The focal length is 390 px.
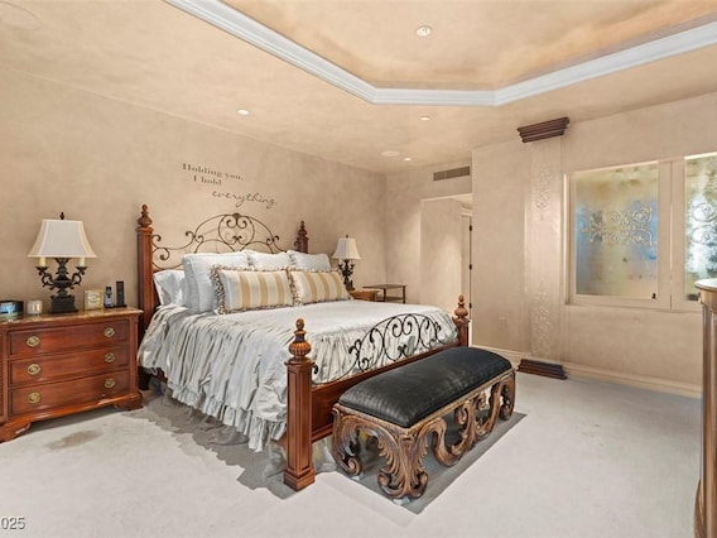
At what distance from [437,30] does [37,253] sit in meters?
3.21

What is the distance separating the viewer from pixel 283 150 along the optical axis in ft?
15.4

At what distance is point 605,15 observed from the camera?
2600mm

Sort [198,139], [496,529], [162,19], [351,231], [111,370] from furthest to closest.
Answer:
[351,231] → [198,139] → [111,370] → [162,19] → [496,529]

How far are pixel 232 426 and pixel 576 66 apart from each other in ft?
12.0

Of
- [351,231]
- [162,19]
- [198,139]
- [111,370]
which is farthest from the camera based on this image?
[351,231]

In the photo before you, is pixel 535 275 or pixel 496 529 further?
pixel 535 275

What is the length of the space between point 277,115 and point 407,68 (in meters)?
1.28

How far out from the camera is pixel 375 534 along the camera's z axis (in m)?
1.66

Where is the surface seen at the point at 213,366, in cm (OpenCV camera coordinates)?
(-95, 65, 255)

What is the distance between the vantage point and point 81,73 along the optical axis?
9.53ft

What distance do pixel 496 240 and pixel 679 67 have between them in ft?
7.27

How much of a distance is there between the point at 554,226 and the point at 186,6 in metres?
3.73

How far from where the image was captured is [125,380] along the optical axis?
2.99 meters

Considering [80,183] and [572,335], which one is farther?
[572,335]

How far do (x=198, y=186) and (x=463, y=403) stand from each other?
10.5ft

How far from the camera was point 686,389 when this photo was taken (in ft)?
11.1

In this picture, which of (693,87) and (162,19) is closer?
(162,19)

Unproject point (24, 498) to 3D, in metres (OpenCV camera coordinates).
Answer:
(-1.64, 1.13, 1.89)

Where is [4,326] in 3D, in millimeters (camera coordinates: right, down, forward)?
(-2245, 364, 2441)

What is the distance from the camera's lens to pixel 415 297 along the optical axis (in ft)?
19.4

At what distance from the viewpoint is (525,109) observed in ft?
11.9

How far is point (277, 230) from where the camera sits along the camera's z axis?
182 inches
